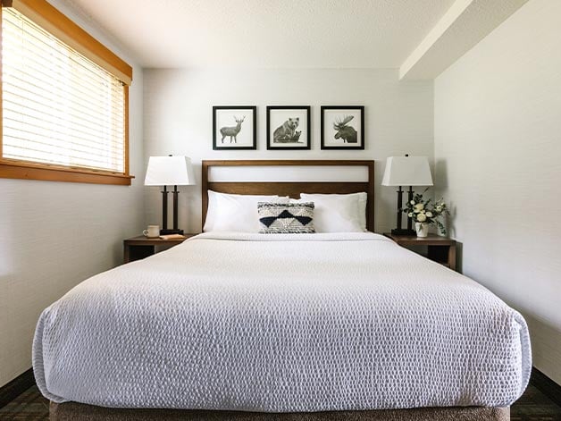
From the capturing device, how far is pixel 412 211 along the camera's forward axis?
3.56 metres

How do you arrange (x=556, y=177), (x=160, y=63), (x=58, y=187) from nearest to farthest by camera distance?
(x=556, y=177)
(x=58, y=187)
(x=160, y=63)

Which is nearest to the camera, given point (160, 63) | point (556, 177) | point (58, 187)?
point (556, 177)

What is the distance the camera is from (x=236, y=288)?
143cm

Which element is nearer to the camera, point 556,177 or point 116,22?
point 556,177

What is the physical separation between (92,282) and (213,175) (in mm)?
2473

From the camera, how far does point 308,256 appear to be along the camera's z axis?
83.4 inches

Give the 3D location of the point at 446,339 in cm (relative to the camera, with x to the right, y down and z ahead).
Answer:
(59, 45, 133)

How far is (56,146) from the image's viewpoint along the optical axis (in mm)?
2523

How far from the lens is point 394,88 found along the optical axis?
151 inches

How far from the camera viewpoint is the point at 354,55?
3.47 m

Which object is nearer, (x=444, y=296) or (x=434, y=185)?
(x=444, y=296)

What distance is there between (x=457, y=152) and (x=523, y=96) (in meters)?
1.02

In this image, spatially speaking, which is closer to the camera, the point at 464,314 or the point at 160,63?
the point at 464,314

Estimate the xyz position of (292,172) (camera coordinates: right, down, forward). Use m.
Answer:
(0.12, -0.39, 3.86)

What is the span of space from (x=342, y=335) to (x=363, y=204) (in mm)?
2485

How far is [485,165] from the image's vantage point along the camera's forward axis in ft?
9.36

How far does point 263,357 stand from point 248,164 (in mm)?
2726

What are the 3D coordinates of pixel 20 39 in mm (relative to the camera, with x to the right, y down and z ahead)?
(-1501, -983, 2166)

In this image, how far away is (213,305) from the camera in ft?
4.44

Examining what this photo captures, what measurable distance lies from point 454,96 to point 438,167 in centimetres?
71

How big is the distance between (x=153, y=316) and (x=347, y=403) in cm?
74

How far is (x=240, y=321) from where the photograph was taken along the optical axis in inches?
51.9
